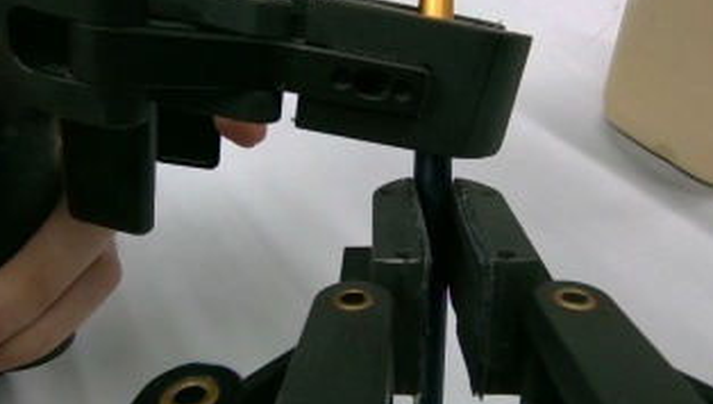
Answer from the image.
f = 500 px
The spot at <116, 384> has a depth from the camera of 20 cm.
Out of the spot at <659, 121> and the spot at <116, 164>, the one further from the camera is the spot at <659, 121>.
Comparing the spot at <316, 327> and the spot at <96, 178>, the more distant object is the spot at <96, 178>.
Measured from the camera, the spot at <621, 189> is 22 cm away.
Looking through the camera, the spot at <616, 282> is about 19 cm away.
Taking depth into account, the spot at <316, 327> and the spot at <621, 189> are 20 cm apart.
